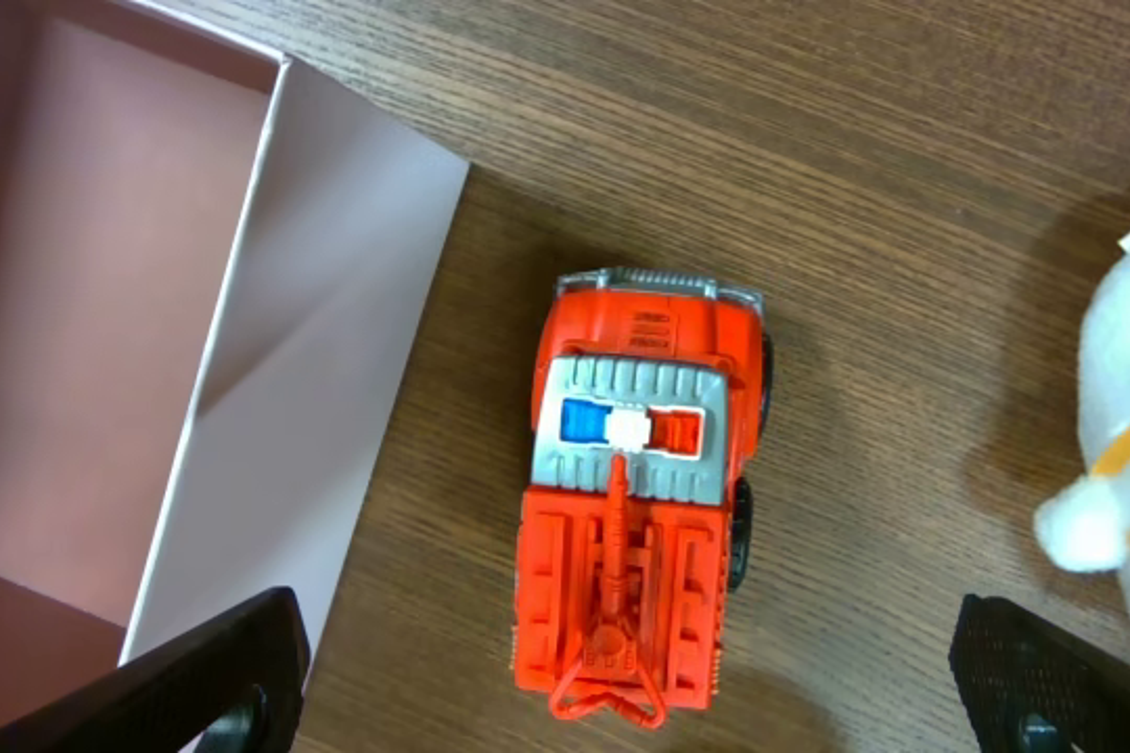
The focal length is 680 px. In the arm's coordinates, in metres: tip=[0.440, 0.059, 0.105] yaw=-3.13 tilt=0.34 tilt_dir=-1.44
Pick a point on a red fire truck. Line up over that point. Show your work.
Red fire truck: pixel (635, 503)
Where the gripper would land: (656, 517)
Error right in the image ≈ -0.005 m
Error up in the image ≈ 0.004 m
Image right, in the arm's axes = (cos(yaw), sin(yaw)) = (cos(-3.13), sin(-3.13)) = (-1.000, -0.012)
Image up, in the arm's axes = (-sin(yaw), cos(yaw)) = (0.012, -1.000)
Move = error right × image right + error up × image up = -0.005 × (-1.000, -0.012) + 0.004 × (0.012, -1.000) = (0.005, -0.004) m
Goal = tip + move = (0.440, 0.059) + (0.005, -0.004) = (0.445, 0.055) m
Distance to move = √(0.005² + (-0.004)²) = 0.006 m
Lined up before moving (within 0.02 m)? 0.006 < 0.02, so yes
